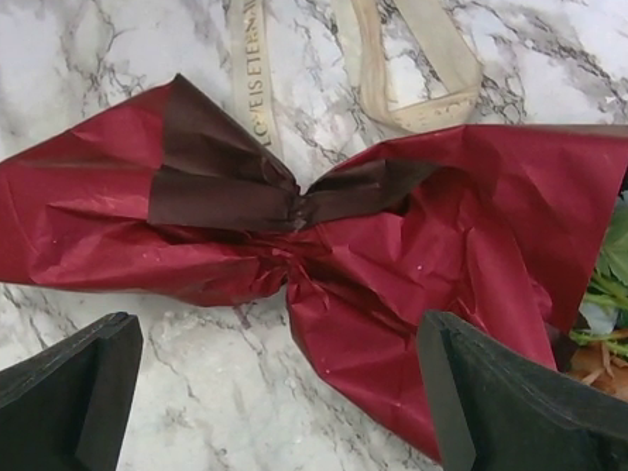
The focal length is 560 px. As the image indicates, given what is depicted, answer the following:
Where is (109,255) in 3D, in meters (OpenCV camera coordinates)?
(-0.110, 0.011, 0.293)

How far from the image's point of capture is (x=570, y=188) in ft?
0.844

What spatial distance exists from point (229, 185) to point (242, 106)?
9.8 centimetres

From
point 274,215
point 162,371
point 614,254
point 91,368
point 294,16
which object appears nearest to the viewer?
point 91,368

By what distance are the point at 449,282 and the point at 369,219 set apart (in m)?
0.051

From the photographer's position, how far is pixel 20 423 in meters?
0.085

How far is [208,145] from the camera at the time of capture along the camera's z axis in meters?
0.322

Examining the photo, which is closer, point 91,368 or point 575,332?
point 91,368

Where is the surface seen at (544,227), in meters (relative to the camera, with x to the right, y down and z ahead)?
(0.110, -0.004, 0.267)

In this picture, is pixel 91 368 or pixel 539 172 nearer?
pixel 91 368

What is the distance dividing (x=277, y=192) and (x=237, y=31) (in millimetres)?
150

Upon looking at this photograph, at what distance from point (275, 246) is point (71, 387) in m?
0.198

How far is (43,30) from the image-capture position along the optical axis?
16.17 inches

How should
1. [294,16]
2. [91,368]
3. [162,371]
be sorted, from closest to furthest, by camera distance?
[91,368] < [162,371] < [294,16]

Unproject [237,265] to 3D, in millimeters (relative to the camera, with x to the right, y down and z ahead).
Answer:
(-41, 16, 293)

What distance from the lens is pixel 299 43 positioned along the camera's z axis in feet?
1.237

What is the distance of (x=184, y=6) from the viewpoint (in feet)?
1.302

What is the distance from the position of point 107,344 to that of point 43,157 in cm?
23.3

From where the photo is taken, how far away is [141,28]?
39.8cm

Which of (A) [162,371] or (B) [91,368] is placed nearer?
(B) [91,368]

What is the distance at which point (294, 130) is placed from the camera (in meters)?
0.364

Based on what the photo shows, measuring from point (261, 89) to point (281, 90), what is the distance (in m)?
0.014

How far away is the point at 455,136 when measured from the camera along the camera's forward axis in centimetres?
29.8
